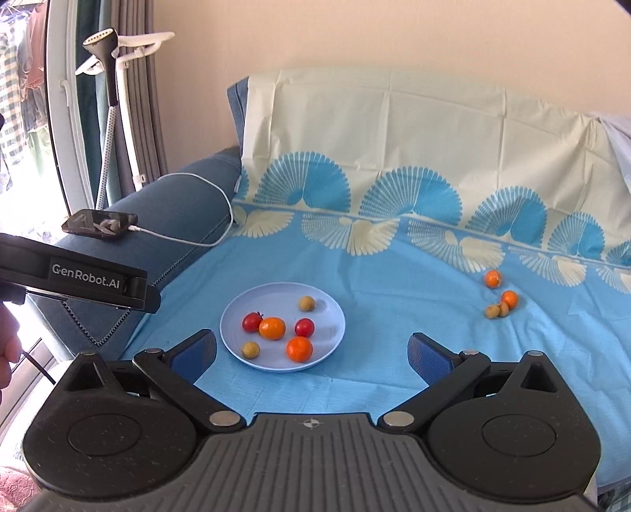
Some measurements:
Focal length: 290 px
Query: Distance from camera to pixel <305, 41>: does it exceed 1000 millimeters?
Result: No.
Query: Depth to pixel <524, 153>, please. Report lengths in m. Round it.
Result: 0.59 meters.
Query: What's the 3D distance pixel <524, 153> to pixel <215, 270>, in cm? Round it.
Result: 81 centimeters.
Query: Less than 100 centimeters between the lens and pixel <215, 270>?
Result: Yes.
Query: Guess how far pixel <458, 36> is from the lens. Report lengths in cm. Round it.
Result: 59 centimeters.
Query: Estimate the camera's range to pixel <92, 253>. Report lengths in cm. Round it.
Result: 37 centimeters.
